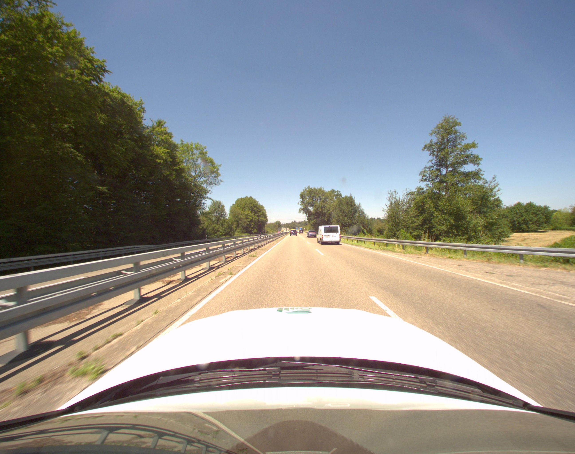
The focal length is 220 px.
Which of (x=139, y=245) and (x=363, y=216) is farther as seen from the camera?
(x=363, y=216)

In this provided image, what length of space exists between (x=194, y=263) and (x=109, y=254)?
13.7 metres

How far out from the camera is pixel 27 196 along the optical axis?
567 inches

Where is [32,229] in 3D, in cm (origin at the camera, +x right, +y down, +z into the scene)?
(-1491, 22, 1238)

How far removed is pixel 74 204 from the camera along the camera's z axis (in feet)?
48.1

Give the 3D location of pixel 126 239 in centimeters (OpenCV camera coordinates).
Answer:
(-1524, 126, 1988)

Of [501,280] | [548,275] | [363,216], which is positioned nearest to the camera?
[501,280]

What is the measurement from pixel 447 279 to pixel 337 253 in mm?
7500

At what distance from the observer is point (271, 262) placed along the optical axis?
34.0 ft

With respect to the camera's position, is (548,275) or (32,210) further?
(32,210)

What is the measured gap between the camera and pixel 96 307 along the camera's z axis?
3384 mm

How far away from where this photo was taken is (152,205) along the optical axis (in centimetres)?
2401

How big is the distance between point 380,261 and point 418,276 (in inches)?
131

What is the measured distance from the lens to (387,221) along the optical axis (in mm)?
27034

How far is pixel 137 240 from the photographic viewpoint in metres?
20.5

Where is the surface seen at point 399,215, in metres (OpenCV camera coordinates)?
(12.73, -1.25, 25.40)

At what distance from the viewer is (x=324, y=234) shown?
20600 mm

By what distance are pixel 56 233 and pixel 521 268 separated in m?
24.5

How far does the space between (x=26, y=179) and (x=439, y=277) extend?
21228 mm

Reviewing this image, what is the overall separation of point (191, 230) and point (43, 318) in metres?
32.7

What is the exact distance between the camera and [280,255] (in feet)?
44.1

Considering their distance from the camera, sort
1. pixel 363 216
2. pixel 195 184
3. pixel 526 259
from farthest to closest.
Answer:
pixel 363 216, pixel 195 184, pixel 526 259

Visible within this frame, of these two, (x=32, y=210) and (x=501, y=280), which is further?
(x=32, y=210)
